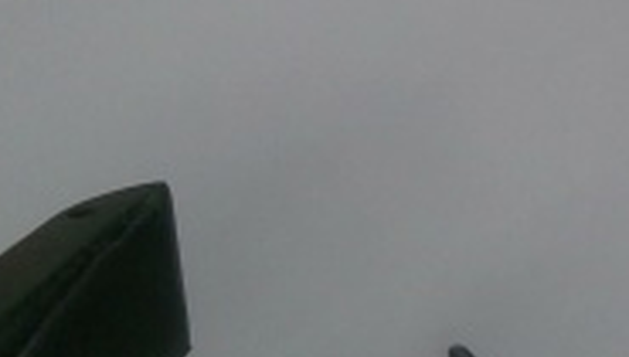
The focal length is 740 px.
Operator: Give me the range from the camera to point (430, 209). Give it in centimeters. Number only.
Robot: 22.4
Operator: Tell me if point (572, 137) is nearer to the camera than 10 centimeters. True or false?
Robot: False.
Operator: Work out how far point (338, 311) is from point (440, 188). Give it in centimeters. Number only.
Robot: 5.2
